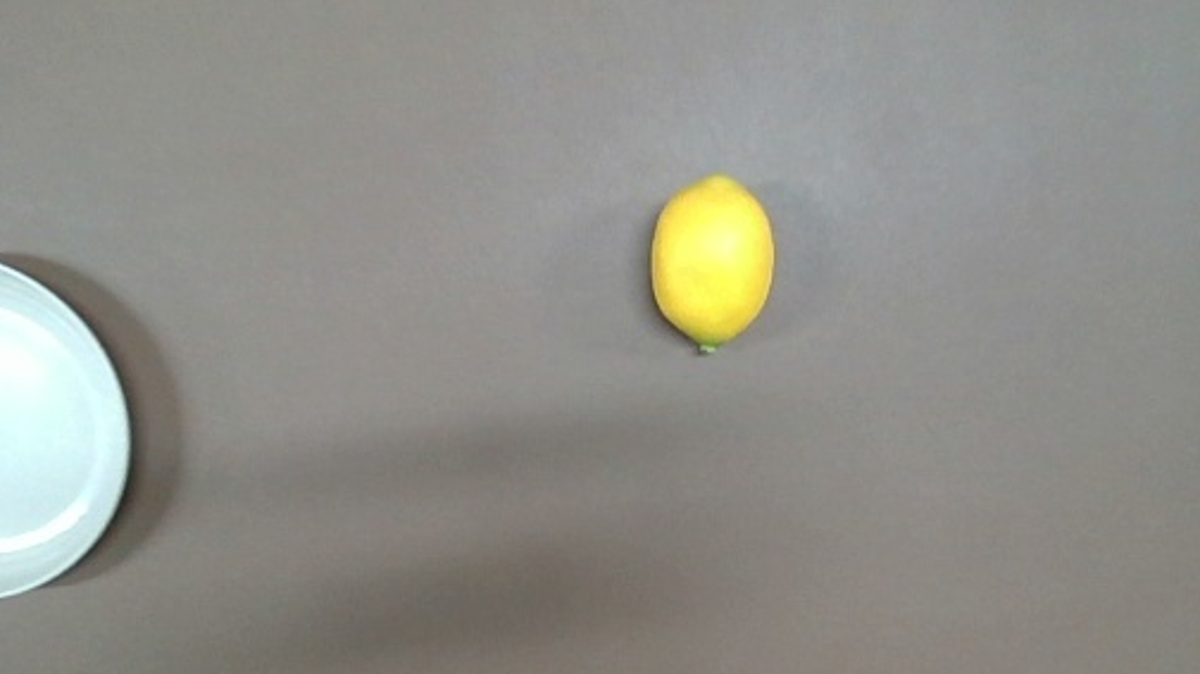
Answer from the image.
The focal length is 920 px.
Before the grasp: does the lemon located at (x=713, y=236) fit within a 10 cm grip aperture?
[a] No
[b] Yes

b

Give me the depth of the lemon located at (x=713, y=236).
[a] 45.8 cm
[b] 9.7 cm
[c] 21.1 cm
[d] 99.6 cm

a

